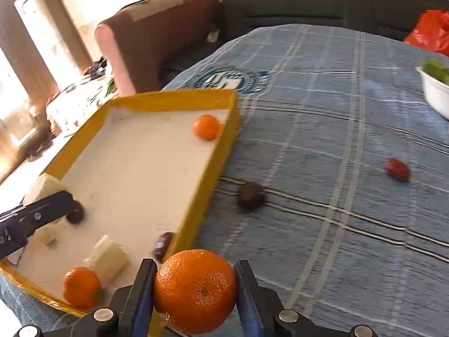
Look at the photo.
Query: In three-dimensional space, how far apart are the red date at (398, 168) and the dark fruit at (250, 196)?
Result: 16.0 cm.
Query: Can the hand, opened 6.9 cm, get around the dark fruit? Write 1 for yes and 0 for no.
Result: 1
